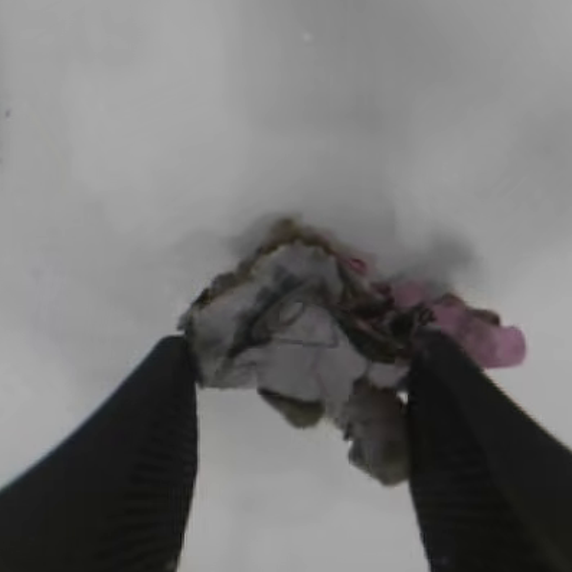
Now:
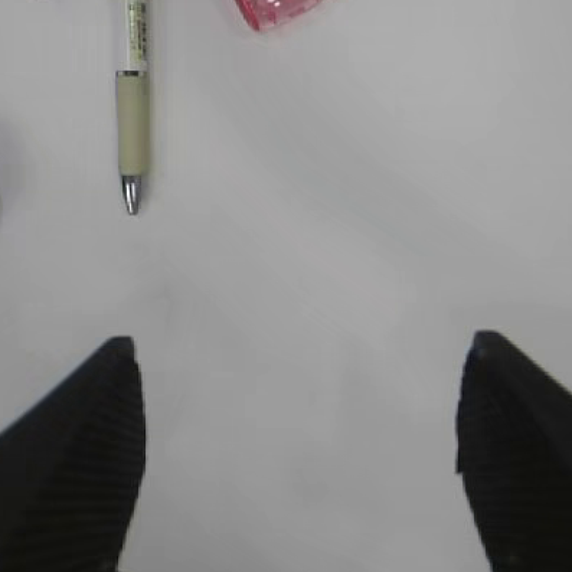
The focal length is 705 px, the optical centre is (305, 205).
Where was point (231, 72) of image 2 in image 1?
out of view
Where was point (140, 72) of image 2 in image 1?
out of view
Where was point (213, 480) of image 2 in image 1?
out of view
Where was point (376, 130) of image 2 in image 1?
out of view
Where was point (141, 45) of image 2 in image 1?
out of view
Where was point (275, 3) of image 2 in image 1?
out of view
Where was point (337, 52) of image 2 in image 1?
out of view
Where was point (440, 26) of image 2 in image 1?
out of view
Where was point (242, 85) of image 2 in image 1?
out of view
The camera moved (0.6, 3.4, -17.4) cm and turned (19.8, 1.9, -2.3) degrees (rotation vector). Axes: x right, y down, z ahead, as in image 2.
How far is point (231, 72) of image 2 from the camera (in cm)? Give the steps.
In image 1: out of view, so can't triangulate
Depth ≈ 28.1 cm
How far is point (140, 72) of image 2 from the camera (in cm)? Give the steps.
In image 1: out of view, so can't triangulate
Depth ≈ 27.1 cm
